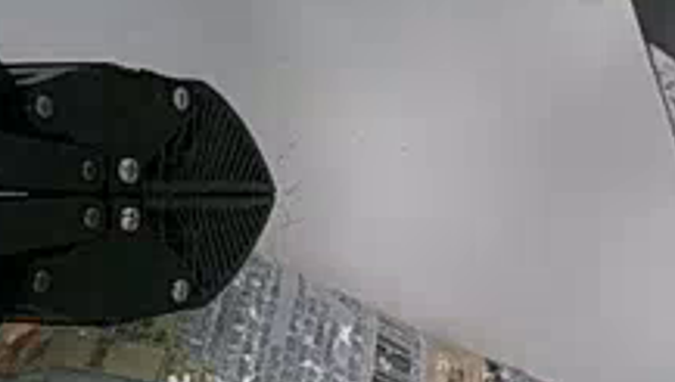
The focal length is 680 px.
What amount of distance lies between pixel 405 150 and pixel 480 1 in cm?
16.5

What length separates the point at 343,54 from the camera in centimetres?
35.1

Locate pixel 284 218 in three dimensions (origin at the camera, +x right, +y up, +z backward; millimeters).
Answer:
(-20, -11, -286)

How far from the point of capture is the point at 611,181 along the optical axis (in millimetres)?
453

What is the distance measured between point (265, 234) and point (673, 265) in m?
0.32

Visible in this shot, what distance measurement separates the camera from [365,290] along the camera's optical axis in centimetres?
29.3

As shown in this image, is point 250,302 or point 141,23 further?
point 141,23

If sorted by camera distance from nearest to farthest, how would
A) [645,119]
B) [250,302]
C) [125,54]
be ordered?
[250,302]
[125,54]
[645,119]

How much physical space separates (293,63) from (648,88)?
37.8 centimetres

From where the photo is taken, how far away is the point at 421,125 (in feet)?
1.19

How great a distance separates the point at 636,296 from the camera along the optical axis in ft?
1.35

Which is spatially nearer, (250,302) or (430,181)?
(250,302)

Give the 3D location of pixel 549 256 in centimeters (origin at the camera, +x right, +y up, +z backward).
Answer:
(12.2, -3.8, -37.8)

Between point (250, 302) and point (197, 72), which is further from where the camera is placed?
point (197, 72)

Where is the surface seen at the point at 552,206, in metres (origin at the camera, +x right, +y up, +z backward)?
(0.131, -0.010, -0.400)

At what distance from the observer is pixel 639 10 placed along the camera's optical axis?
271.2cm

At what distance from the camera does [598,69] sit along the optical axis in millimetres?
517

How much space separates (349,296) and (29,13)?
0.16m

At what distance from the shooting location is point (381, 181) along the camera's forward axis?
0.33 meters

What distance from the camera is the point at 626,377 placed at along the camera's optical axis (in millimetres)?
370

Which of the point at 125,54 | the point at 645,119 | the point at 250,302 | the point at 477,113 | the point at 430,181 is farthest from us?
the point at 645,119

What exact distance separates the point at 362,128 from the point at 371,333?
10.9 cm

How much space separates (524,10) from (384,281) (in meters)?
0.28
